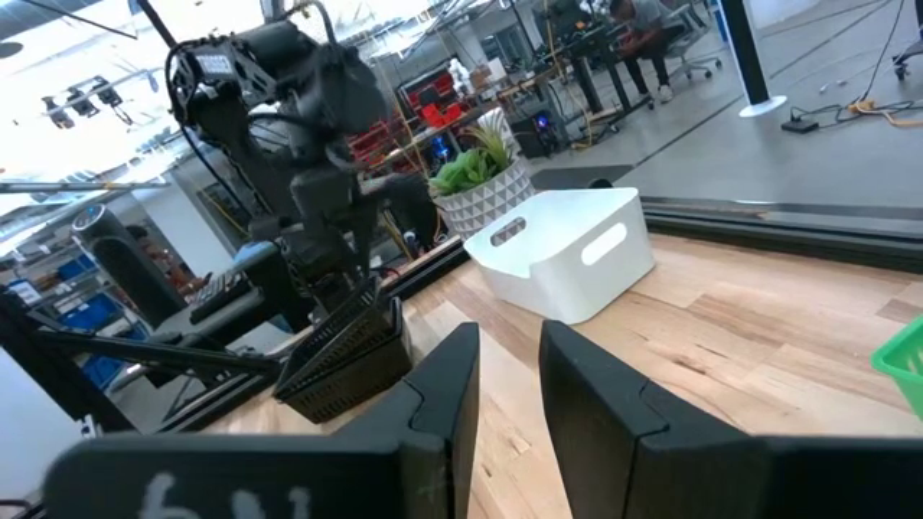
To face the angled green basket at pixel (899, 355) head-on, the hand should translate 190 millimeters right and 60 millimeters down.
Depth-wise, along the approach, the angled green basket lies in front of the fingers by 90 millimeters.
